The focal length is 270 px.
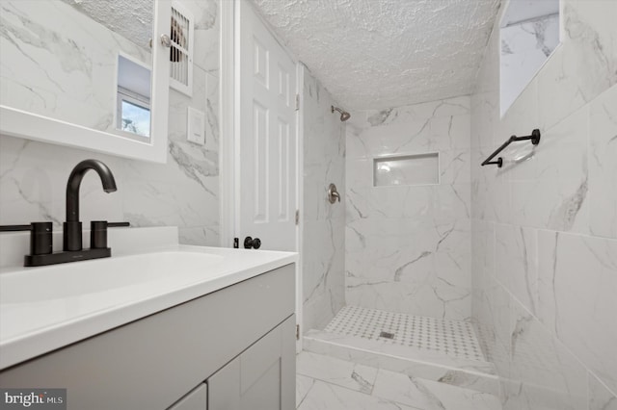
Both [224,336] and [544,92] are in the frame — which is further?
[544,92]

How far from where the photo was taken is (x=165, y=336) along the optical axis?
414 millimetres

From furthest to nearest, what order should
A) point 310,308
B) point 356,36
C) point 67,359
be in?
1. point 310,308
2. point 356,36
3. point 67,359

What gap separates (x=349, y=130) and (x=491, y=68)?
141cm

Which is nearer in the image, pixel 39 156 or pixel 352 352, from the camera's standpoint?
pixel 39 156

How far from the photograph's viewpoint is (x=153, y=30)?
0.92m

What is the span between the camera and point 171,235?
0.96m

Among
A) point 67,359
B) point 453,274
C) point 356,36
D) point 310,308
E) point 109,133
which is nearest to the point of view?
point 67,359

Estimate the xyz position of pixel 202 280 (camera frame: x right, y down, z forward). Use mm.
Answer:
(-192, 138, 483)

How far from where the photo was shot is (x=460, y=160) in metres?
2.47

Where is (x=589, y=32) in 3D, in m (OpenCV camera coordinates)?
(0.69, -0.42, 0.65)

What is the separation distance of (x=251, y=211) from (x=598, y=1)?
1.31 m

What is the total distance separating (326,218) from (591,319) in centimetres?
183

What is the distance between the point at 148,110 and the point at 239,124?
44cm

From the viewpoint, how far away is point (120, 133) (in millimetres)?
816

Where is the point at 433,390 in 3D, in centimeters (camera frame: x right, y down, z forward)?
(72, 107, 153)

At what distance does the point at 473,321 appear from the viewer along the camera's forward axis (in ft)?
7.51

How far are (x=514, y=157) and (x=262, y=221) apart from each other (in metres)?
1.26

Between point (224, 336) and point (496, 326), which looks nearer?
point (224, 336)

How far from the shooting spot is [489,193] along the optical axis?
68.2 inches

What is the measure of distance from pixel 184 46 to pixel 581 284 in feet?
5.00

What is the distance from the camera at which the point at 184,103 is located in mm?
1090

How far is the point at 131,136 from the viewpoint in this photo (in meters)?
0.84
